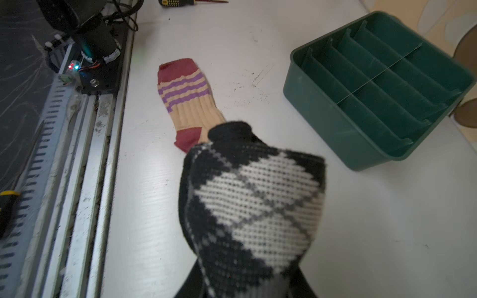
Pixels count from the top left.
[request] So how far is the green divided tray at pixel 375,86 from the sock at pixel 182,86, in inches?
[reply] around 14.4 inches
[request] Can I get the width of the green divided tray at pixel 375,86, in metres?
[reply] around 0.236 metres
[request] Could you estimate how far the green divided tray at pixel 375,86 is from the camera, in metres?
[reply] around 0.306 metres
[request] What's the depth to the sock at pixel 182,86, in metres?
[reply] around 0.339 metres
